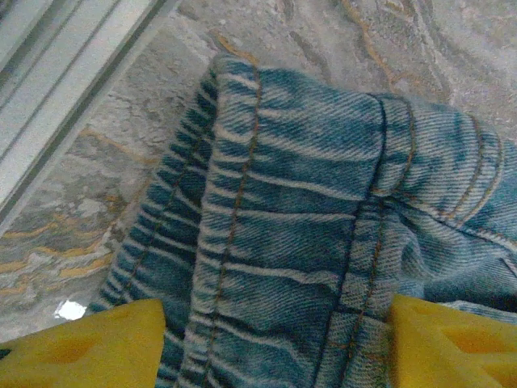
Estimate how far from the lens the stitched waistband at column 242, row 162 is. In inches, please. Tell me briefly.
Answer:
Close to 3 inches.
